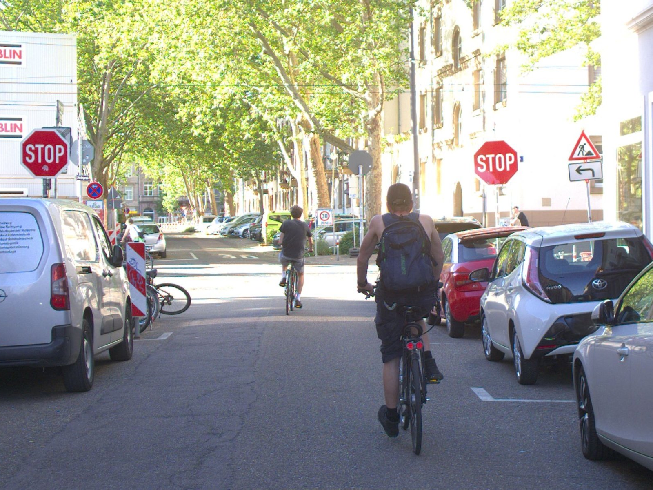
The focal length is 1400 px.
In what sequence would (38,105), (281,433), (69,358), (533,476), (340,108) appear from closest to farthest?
(533,476)
(281,433)
(69,358)
(38,105)
(340,108)

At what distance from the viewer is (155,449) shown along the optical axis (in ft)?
30.9

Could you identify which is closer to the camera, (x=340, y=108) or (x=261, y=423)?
(x=261, y=423)

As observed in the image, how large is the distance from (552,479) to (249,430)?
258cm

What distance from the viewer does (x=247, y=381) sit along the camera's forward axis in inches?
520

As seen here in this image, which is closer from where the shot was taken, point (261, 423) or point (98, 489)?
point (98, 489)

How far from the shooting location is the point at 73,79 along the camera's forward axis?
5495cm

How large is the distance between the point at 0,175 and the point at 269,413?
44.5 meters

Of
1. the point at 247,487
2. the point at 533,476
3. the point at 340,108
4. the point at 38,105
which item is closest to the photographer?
the point at 247,487

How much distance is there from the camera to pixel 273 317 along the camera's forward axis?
22.5 metres

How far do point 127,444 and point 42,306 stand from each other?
2.97 m

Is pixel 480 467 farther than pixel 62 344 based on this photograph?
No

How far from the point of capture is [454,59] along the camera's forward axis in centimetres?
6145

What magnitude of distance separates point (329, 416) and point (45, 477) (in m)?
3.03

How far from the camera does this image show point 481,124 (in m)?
56.5

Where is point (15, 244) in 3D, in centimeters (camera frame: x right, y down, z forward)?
(-273, 0, 1229)

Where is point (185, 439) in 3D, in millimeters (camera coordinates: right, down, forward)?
(-983, 1342, 9724)

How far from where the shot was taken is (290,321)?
21337 mm

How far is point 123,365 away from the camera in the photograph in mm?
15475

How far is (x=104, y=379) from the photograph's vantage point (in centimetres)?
1390

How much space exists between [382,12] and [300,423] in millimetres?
39389

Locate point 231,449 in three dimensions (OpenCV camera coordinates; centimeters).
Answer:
(-63, 134, 923)

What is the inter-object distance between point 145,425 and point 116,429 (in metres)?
0.22
